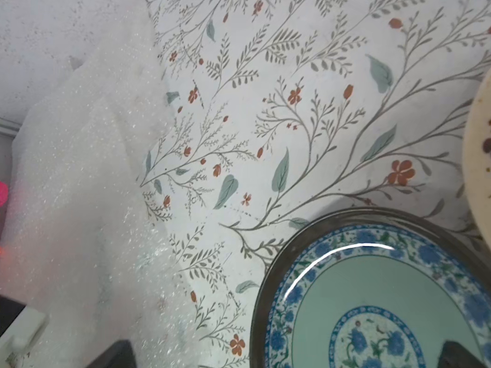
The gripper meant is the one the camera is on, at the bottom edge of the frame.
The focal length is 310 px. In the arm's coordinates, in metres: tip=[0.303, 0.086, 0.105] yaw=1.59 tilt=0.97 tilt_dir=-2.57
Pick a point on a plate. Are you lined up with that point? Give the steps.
Plate: at (376, 289)
Going straight down, the gripper lands at: (398, 332)
Offset right in the image ~ -0.010 m
Offset up in the image ~ 0.021 m
Image right, in the arm's axes = (cos(yaw), sin(yaw)) = (cos(1.59), sin(1.59)) = (-0.019, 1.000)
Image up, in the arm's axes = (-sin(yaw), cos(yaw)) = (-1.000, -0.019)
Move = offset right * image right + offset up * image up = -0.010 * (-0.019, 1.000) + 0.021 * (-1.000, -0.019) = (-0.021, -0.010) m
Goal = tip + move = (0.303, 0.086) + (-0.021, -0.010) = (0.282, 0.076) m
Length of the move = sqrt((-0.021)**2 + (-0.010)**2) = 0.023 m
Lined up (within 0.02 m)? 0.023 >= 0.02, so no
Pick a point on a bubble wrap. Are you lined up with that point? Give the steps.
Bubble wrap: at (88, 262)
Going straight down, the gripper lands at: (398, 332)
Offset right in the image ~ -0.401 m
Offset up in the image ~ 0.054 m
Image right, in the arm's axes = (cos(yaw), sin(yaw)) = (cos(1.59), sin(1.59)) = (-0.019, 1.000)
Image up, in the arm's axes = (-sin(yaw), cos(yaw)) = (-1.000, -0.019)
Move = offset right * image right + offset up * image up = -0.401 * (-0.019, 1.000) + 0.054 * (-1.000, -0.019) = (-0.046, -0.402) m
Goal = tip + move = (0.303, 0.086) + (-0.046, -0.402) = (0.257, -0.316) m
Length of the move = sqrt((-0.046)**2 + (-0.402)**2) = 0.405 m
Lined up (within 0.02 m)? 0.405 >= 0.02, so no
